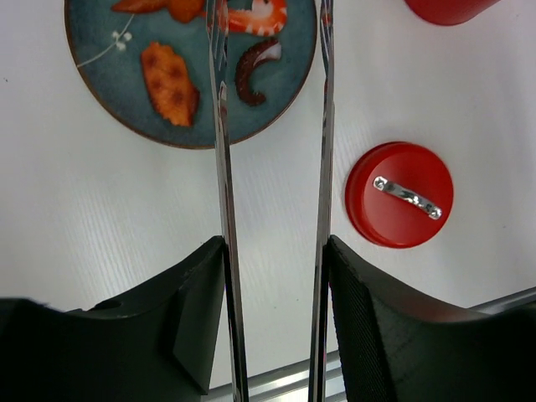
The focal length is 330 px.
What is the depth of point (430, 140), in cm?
33.6
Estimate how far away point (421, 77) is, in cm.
32.7
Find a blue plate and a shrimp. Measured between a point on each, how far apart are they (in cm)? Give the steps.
Blue plate: pixel (109, 41), depth ≈ 28.3 cm
Shrimp: pixel (265, 20), depth ≈ 28.6 cm
Difference across the image ≈ 13.8 cm
Depth difference = 28.6 − 28.3 = 0.3 cm
Straight-line distance = √(difference across the image² + depth difference²) = √(13.8² + 0.3²) = 13.8 cm
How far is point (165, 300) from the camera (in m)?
0.078
